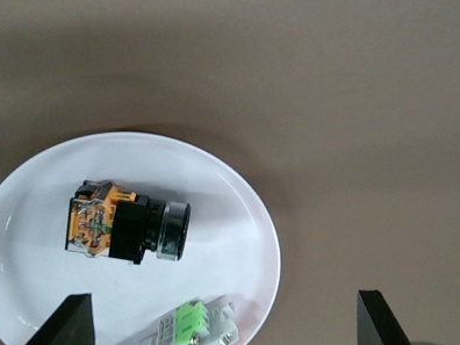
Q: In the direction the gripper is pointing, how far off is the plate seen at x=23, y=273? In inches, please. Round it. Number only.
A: 5
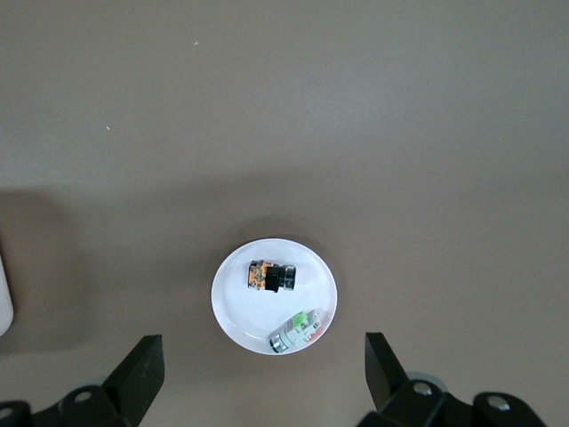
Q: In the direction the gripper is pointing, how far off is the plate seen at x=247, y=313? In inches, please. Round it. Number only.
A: 14
